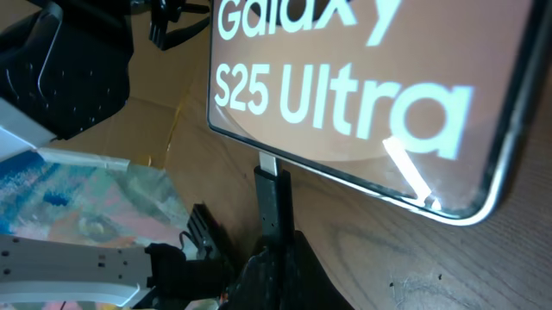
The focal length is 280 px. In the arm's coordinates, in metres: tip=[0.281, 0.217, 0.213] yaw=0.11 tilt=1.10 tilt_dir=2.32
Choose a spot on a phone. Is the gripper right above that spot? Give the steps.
Phone: pixel (378, 89)
Where the gripper would land: (478, 260)
Error right in the picture ≈ 0.060 m, after correcting for the viewing angle (in raw pixels, the point is left of the landing spot)
Error up in the picture ≈ 0.022 m
Picture right, in the arm's axes = (cos(yaw), sin(yaw)) = (cos(0.11), sin(0.11)) = (0.994, 0.110)
Picture up, in the arm's axes = (-sin(yaw), cos(yaw)) = (-0.110, 0.994)
Move = error right · picture right + error up · picture up = 0.060 · (0.994, 0.110) + 0.022 · (-0.110, 0.994) = (0.057, 0.028) m
Goal = tip + move = (0.281, 0.217) + (0.057, 0.028) = (0.338, 0.245) m
Length of the move = √(0.057² + 0.028²) = 0.064 m
Lined up (within 0.02 m)? 0.064 ≥ 0.02, so no
